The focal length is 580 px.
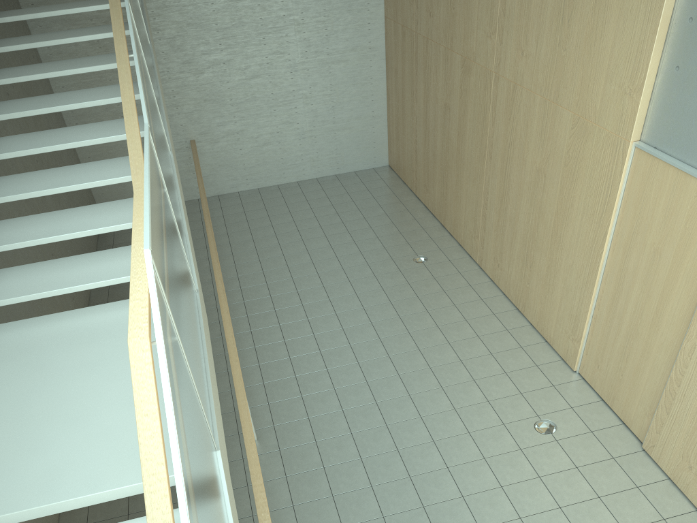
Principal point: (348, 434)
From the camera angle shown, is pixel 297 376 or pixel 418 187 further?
pixel 418 187

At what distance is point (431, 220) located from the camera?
8.01 m

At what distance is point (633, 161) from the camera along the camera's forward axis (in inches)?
162

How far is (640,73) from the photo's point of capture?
12.5 ft

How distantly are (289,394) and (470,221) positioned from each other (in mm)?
3293

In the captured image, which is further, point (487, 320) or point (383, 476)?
point (487, 320)

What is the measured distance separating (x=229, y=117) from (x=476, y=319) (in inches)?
207

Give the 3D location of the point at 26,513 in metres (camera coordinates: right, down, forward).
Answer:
(-1.48, 0.36, 2.65)

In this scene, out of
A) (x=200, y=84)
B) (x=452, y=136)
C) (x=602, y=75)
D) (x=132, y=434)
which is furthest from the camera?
(x=200, y=84)

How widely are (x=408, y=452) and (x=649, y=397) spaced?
194 centimetres

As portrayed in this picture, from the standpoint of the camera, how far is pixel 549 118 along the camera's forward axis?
4913 mm

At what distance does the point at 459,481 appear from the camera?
462 centimetres

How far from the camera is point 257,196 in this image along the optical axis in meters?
9.11

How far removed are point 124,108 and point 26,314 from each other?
222 centimetres

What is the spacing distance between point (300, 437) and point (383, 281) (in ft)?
8.98

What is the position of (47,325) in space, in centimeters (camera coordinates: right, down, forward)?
(-196, -71, 378)

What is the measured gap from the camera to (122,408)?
311cm

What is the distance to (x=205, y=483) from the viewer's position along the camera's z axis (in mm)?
2073

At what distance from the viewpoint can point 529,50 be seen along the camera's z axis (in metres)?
4.97

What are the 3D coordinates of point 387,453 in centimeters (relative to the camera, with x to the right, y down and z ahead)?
(33, 16, 489)

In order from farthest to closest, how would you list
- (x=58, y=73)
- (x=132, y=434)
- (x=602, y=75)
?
1. (x=58, y=73)
2. (x=602, y=75)
3. (x=132, y=434)

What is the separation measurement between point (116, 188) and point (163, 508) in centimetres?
859

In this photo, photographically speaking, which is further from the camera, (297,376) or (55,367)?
(297,376)
